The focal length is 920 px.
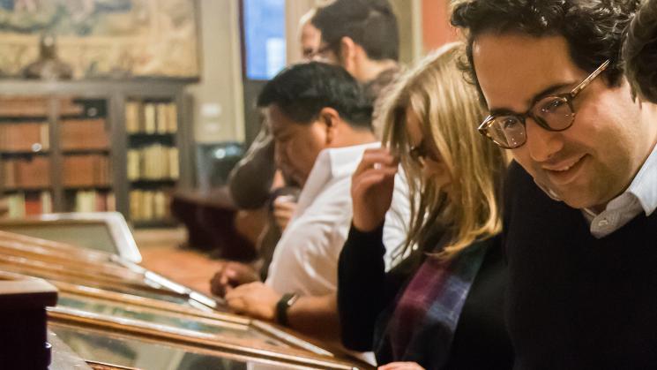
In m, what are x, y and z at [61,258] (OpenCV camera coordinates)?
(-0.80, 0.22, 2.77)

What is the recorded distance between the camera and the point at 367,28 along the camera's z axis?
2852 mm

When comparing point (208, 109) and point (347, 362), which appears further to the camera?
point (208, 109)

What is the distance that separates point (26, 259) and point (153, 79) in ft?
31.4

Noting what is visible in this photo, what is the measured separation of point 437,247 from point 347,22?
49.7 inches

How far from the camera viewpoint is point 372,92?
2.64 m

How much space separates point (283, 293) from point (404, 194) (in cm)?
37

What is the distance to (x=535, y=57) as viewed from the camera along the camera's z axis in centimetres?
111

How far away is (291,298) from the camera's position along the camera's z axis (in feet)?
6.73

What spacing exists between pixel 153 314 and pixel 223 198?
25.4 ft

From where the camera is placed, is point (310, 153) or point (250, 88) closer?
point (310, 153)

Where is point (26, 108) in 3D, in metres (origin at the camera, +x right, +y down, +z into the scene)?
(-3.70, -0.94, 11.34)

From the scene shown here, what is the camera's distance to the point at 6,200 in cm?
1120

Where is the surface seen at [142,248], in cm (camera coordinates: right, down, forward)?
(-225, 77, 1115)

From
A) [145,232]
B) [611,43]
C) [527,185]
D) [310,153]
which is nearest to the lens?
[611,43]

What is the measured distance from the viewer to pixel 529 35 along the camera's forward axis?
1122 millimetres

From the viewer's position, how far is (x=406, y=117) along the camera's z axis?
1.79m

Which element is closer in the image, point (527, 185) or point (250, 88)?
point (527, 185)

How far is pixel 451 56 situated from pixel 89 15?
11163 millimetres

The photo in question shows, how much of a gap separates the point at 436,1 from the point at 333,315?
348cm

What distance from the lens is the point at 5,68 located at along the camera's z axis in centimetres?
1145

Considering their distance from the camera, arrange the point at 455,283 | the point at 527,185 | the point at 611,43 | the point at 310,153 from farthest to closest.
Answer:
the point at 310,153
the point at 455,283
the point at 527,185
the point at 611,43

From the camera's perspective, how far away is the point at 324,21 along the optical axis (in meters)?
2.93
